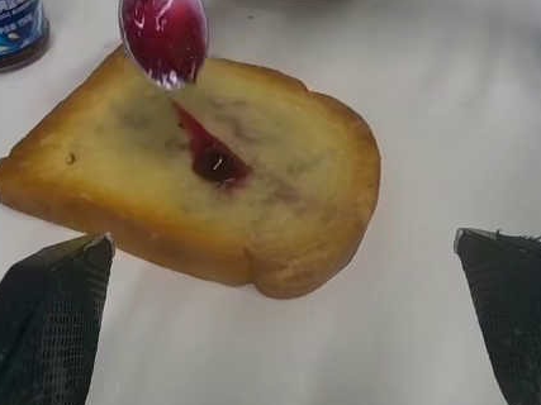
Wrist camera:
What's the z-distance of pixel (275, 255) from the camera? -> about 169 mm
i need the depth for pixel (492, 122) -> about 254 mm
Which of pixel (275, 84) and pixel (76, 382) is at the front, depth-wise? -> pixel (76, 382)
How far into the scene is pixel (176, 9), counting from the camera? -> about 151 mm
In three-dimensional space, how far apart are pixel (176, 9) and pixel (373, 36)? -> about 172 mm
